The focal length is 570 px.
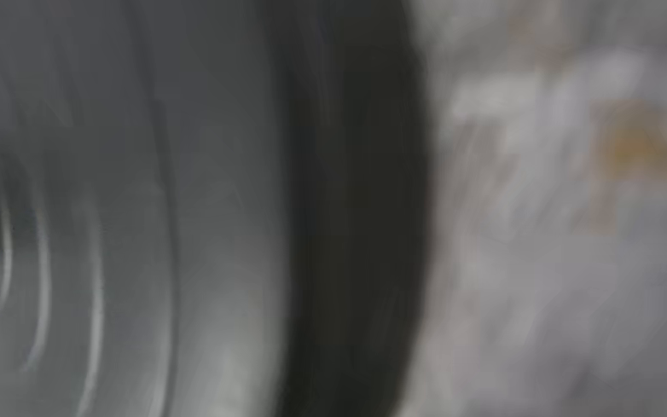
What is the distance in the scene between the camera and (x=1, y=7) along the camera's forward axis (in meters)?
0.067

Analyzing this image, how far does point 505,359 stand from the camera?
51 millimetres

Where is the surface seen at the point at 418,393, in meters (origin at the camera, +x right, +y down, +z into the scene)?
(0.007, 0.016, 0.056)

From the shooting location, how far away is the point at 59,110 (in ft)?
0.205

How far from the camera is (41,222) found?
0.071 m

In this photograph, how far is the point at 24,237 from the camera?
75 millimetres

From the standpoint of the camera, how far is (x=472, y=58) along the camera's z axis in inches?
1.95

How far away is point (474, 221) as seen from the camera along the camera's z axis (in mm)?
51

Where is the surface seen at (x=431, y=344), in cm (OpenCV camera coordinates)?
(0.8, 1.2, 5.5)

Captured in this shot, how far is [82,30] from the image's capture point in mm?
58

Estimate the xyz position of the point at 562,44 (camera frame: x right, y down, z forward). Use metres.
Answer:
(0.015, -0.010, 0.046)

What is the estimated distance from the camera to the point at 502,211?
5.0 cm
